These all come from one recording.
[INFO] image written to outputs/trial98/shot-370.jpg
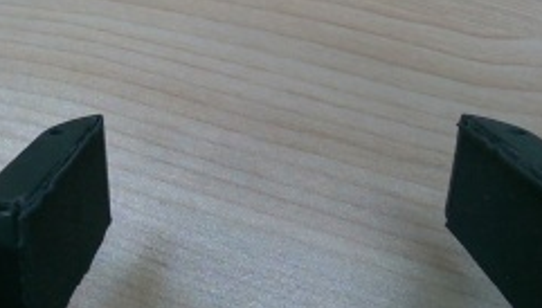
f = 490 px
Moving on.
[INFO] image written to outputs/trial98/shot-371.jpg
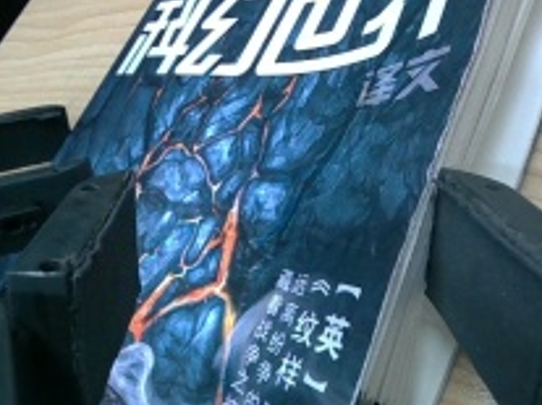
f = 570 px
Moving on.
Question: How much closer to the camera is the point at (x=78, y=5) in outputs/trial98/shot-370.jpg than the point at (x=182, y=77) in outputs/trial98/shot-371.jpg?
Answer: 5.3 centimetres

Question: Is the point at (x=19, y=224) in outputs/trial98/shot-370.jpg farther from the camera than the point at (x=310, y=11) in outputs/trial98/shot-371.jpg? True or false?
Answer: False

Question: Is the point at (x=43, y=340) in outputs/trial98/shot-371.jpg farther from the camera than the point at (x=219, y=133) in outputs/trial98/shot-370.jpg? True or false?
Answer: False

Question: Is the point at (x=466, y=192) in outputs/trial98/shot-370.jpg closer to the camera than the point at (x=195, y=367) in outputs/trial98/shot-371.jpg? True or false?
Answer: True

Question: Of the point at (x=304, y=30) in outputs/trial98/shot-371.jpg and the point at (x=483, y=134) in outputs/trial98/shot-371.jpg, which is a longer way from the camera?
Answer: The point at (x=304, y=30) in outputs/trial98/shot-371.jpg

